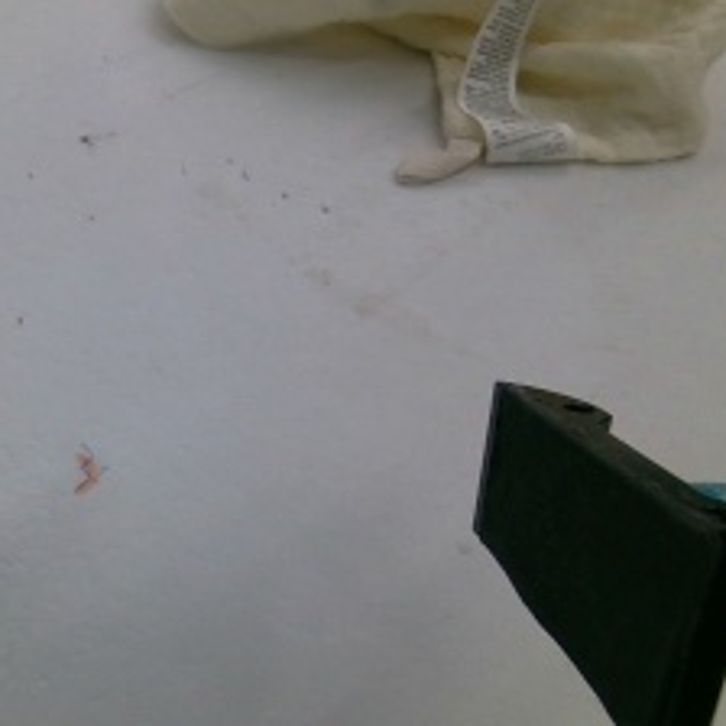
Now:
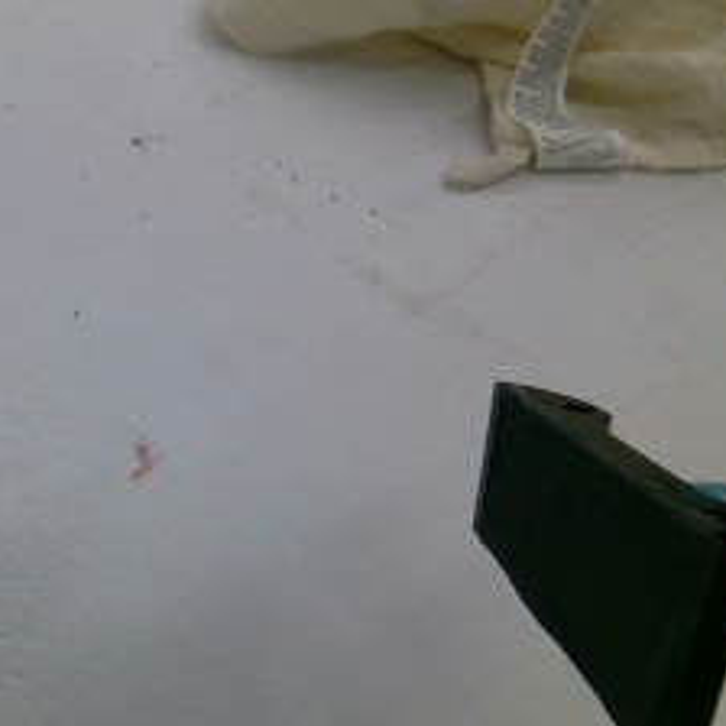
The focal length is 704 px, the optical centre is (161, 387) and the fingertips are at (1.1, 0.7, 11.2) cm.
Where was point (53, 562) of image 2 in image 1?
out of view
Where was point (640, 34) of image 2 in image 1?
[588, 24]
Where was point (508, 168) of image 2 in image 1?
[460, 163]
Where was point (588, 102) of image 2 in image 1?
[539, 94]
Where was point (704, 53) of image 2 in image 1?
[651, 44]
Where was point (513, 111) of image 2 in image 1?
[464, 105]
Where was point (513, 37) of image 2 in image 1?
[464, 28]
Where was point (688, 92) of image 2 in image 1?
[636, 84]
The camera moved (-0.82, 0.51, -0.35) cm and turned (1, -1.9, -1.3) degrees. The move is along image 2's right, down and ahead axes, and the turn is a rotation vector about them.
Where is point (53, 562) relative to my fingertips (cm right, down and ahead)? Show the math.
In image 1: out of view, so can't triangulate
Estimated depth ≈ 15.3 cm
Right of the camera = (x − centre x) × depth / focal length = (53 − 161) × 15.3 / 704 = -2.3 cm
Down from the camera = (y − centre y) × depth / focal length = (562 − 387) × 15.3 / 704 = 3.8 cm
Offset = (right, down, depth) − fingertips = (-2.3, 3.8, 15.3) − (1.1, 0.7, 11.2) = (-3.4, 3.1, 4.1) cm
Between the fingers? no
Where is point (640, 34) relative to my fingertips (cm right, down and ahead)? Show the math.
In image 1: (588, 24)
Lens distortion: small, but there's too little parallax to triangulate reliably
Estimated depth ≈ 25.2 cm
Right of the camera ≈ 17.3 cm
Down from the camera ≈ -12.8 cm
Offset = (right, down, depth) − fingertips = (17.3, -12.8, 25.2) − (1.1, 0.7, 11.2) = (16.2, -13.5, 14.0) cm
Between the fingers? no
